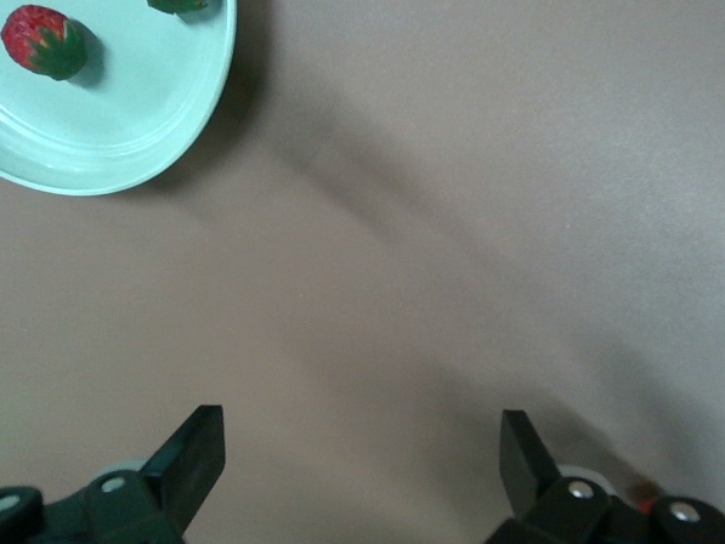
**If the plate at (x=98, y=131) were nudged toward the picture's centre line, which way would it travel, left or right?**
right

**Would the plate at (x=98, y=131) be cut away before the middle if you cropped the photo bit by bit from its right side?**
no

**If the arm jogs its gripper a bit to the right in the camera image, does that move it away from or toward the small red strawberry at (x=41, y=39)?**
away from

